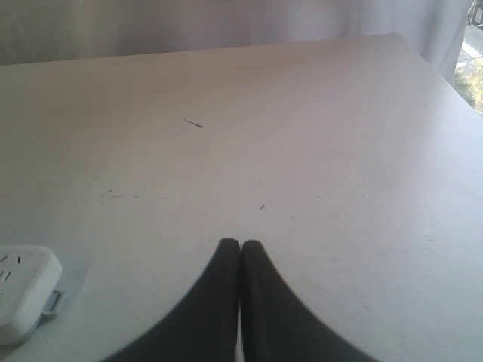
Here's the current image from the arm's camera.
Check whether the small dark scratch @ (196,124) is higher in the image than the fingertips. Yes.
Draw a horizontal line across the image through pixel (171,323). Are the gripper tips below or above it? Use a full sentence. In the image, the gripper tips are above pixel (171,323).
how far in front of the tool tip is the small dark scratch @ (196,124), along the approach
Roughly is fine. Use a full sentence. In the gripper's forward direction, the gap from the tips to the small dark scratch @ (196,124) measures 14 inches.
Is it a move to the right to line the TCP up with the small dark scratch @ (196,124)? no
